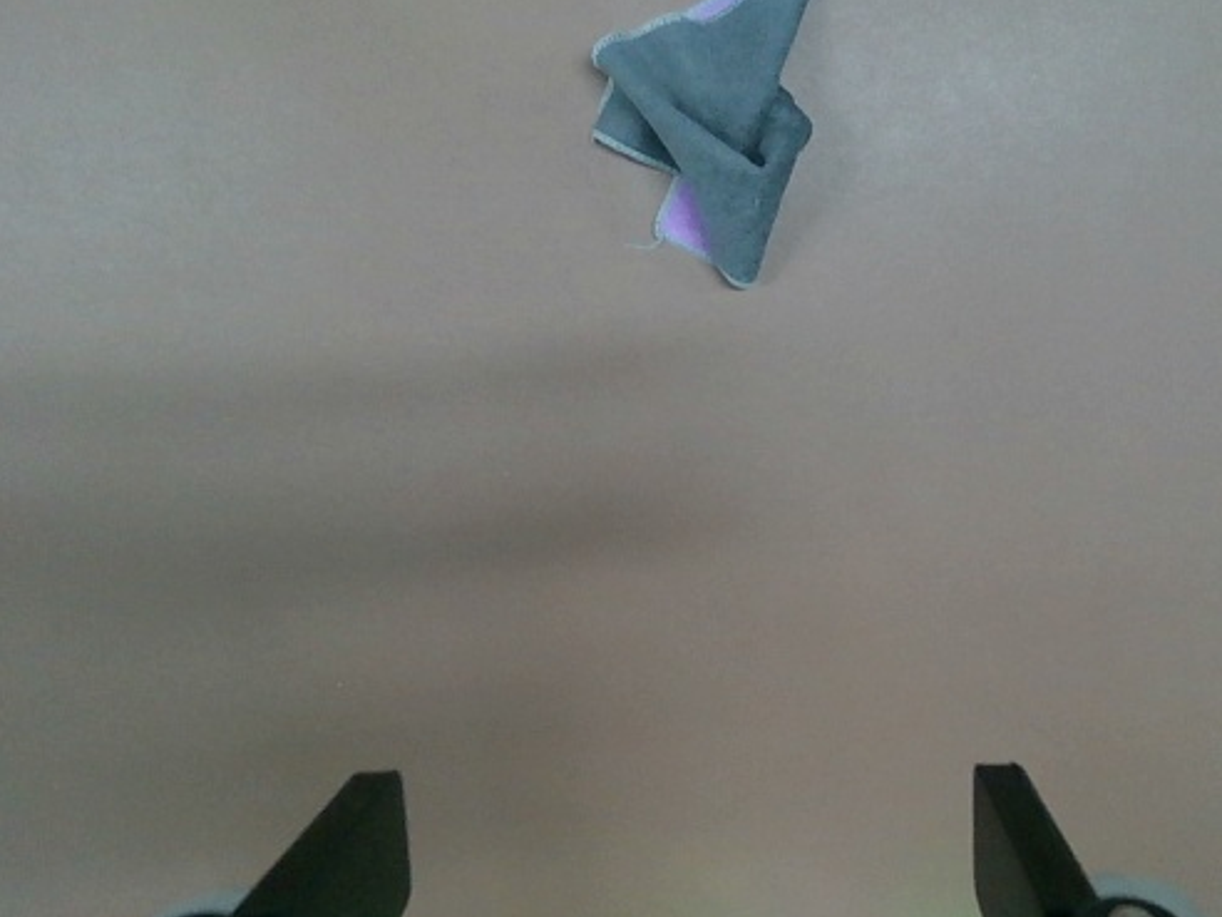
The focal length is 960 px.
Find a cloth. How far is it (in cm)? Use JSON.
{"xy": [696, 105], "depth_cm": 55.7}
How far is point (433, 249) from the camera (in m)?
0.595
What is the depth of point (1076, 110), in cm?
57.9
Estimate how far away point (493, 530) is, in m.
0.633
